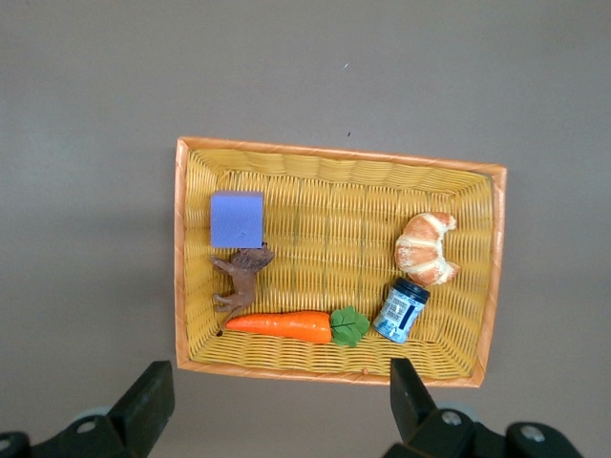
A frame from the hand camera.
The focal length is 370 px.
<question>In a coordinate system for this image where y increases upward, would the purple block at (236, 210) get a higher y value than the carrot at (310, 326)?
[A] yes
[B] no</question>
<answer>A</answer>
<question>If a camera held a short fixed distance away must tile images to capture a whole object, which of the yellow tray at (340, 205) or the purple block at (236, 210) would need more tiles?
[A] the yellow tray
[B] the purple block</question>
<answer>A</answer>
